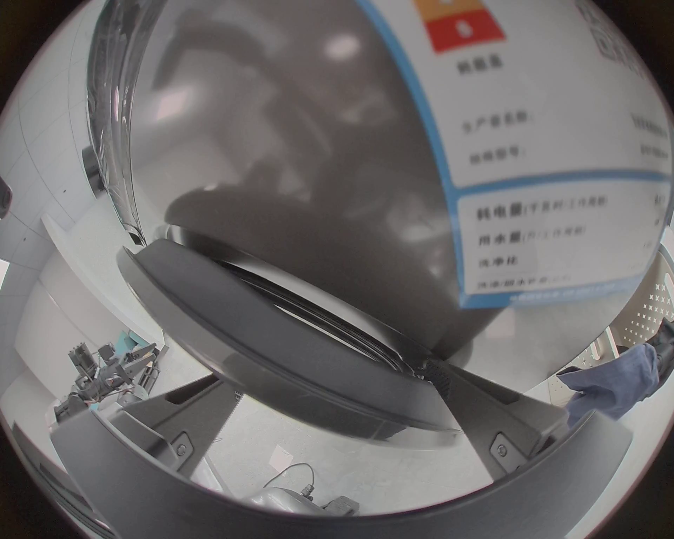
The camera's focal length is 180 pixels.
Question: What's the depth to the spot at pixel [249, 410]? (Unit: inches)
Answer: Close to 28.1 inches.

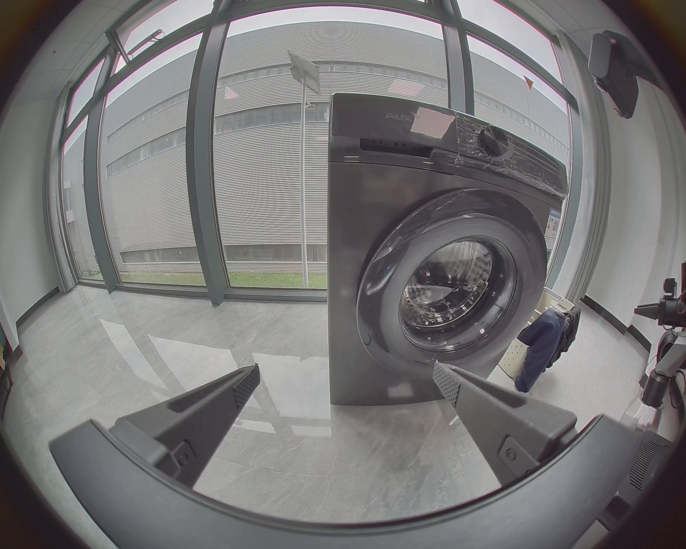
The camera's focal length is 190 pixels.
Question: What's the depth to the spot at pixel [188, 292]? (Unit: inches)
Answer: Close to 45.1 inches.

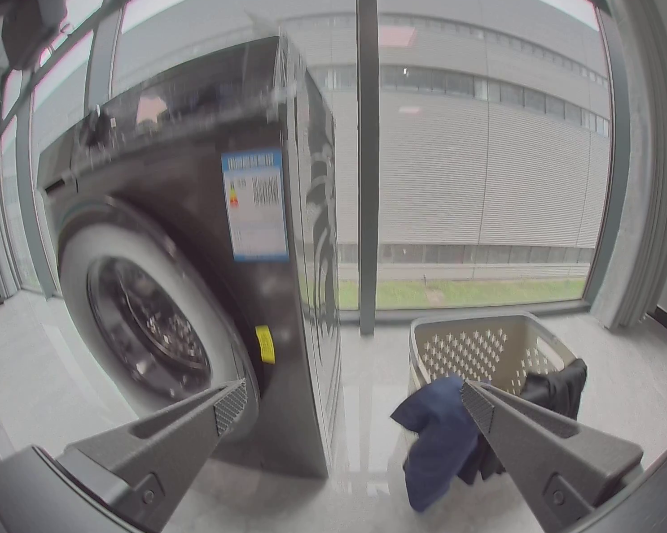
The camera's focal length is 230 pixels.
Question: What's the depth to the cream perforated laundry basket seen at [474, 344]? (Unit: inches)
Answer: Close to 22.1 inches.

